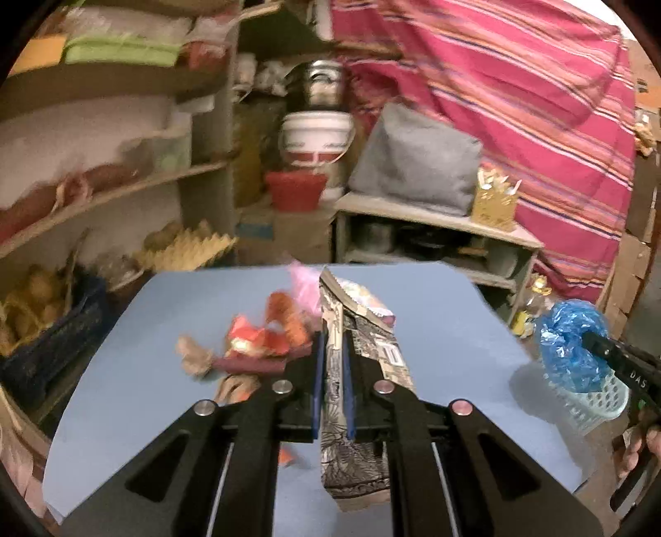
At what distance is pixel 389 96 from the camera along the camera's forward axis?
0.94m

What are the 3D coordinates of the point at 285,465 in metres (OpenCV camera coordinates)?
(-0.045, 0.195, 0.198)

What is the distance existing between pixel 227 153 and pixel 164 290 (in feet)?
1.58

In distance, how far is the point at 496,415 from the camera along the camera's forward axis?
0.23 metres

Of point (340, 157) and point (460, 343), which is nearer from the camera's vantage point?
point (460, 343)

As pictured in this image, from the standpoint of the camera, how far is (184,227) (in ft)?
2.92

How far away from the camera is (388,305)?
44.6 cm

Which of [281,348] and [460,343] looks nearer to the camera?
[281,348]

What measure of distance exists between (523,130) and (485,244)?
1.989 feet

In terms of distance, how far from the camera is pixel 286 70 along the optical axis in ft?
3.14

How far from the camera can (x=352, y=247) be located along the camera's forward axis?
39.30 inches

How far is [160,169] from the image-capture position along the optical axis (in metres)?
0.54

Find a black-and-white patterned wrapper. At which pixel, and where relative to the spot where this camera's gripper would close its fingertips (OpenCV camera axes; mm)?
[355,455], offset (11, 42, -45)

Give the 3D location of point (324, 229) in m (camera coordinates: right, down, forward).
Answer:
(-0.018, -0.126, 0.760)

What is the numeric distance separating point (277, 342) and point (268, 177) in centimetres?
67.9

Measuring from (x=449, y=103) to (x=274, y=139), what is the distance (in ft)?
2.67

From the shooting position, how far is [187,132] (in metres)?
0.56

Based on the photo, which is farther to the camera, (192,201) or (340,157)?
(340,157)
